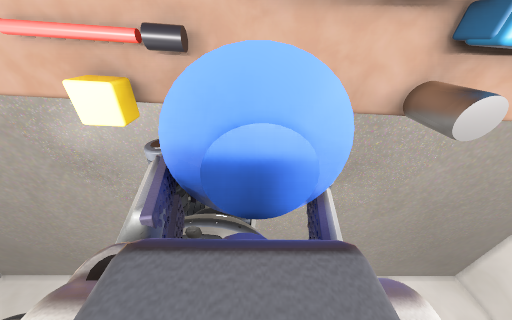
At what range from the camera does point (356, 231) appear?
1801 mm

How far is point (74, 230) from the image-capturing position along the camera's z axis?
1.69 meters

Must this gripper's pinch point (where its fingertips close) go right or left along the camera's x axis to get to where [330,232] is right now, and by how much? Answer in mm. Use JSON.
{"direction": "right", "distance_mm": 35}

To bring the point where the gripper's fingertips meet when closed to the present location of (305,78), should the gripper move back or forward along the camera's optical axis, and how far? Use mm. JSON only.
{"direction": "back", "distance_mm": 82}

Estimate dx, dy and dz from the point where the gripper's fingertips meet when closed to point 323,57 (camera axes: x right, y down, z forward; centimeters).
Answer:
(10.2, -13.8, 12.0)

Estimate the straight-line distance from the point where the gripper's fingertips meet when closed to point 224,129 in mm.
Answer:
85

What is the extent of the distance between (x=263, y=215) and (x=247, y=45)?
0.05 m

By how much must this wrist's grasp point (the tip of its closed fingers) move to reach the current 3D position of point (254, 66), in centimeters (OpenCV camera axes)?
(0.7, -1.9, -8.4)

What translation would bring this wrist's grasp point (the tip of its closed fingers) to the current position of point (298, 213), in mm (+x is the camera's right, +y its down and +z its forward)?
(392, 491, 1499)

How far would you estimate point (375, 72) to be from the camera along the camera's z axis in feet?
0.87

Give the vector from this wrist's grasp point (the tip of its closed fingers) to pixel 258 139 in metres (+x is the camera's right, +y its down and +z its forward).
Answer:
(0.008, 0.001, -0.086)

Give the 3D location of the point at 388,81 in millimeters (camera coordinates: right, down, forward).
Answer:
(200, -119, 272)

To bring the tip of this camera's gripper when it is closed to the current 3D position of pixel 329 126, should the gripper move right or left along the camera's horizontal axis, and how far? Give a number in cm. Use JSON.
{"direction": "right", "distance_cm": 3.0}

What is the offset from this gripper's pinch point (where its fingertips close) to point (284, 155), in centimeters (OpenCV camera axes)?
(1.5, 0.5, -8.3)

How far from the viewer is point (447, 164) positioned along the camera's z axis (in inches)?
53.81

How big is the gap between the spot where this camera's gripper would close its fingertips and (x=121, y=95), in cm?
22.3

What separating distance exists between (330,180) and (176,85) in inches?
2.53

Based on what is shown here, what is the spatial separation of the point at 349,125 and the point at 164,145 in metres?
0.06

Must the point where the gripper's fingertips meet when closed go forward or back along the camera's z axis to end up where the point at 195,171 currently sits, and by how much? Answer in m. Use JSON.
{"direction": "back", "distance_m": 0.073}

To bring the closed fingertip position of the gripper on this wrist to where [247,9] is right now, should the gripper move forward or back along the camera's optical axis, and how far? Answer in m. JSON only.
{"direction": "forward", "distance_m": 0.089}
